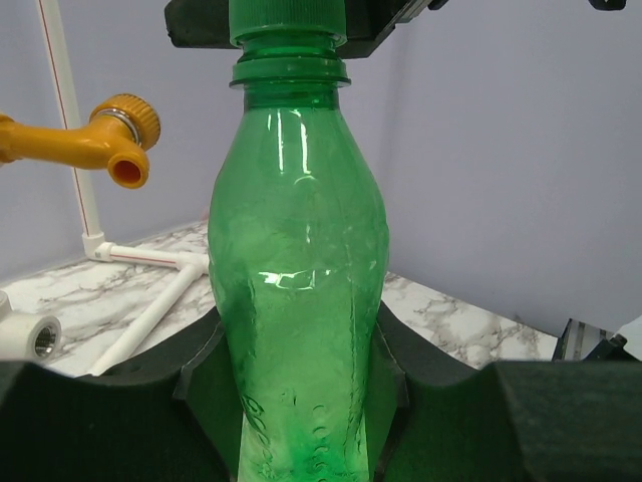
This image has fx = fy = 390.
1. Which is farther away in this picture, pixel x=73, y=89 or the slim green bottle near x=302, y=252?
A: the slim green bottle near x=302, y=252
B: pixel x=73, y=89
B
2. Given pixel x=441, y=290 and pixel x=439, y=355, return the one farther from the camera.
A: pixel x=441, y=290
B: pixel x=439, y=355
A
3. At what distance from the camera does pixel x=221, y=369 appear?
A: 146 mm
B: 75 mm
B
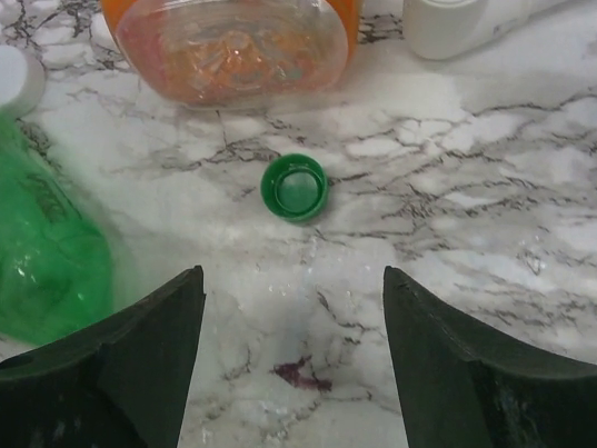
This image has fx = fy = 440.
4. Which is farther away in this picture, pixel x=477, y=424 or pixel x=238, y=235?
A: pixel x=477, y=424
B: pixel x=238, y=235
B
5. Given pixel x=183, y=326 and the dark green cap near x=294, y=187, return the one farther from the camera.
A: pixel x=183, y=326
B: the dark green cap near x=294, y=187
B
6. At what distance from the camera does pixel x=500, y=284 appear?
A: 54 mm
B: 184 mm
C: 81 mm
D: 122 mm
B
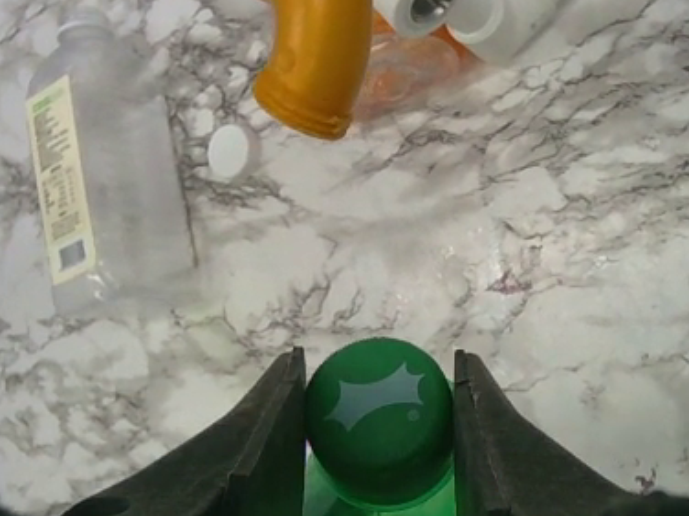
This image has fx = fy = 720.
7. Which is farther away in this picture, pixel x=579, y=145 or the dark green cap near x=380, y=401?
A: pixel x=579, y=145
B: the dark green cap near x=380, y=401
A
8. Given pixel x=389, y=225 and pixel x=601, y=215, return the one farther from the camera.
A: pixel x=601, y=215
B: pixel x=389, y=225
B
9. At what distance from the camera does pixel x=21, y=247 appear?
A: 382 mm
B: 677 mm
B
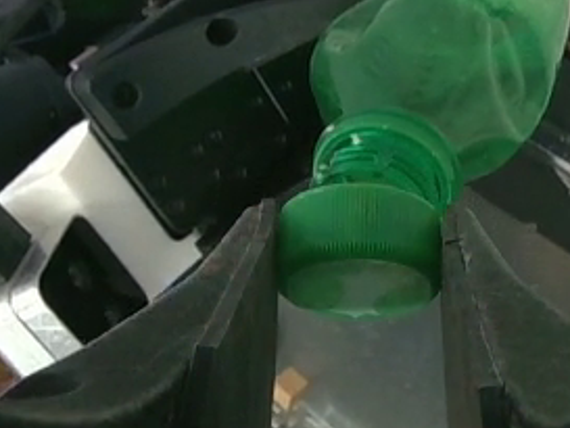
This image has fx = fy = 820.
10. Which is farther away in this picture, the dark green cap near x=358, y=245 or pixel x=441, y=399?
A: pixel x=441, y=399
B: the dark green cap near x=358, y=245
A
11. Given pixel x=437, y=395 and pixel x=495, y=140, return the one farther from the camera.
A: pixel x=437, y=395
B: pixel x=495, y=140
A
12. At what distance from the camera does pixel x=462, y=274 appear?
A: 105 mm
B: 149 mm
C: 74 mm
A
